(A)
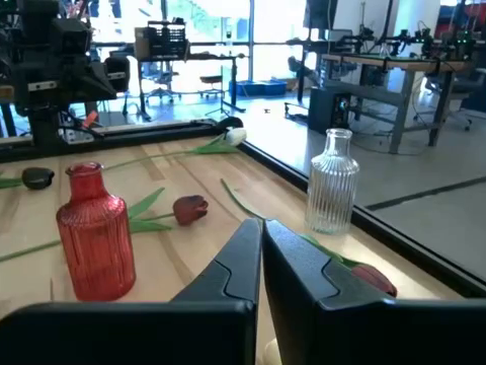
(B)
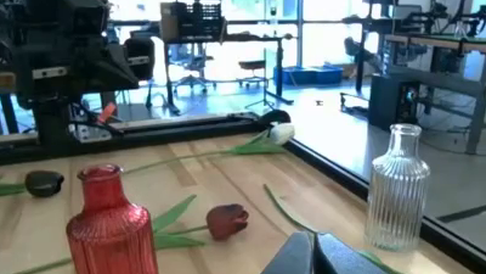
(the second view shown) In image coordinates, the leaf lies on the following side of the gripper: left.
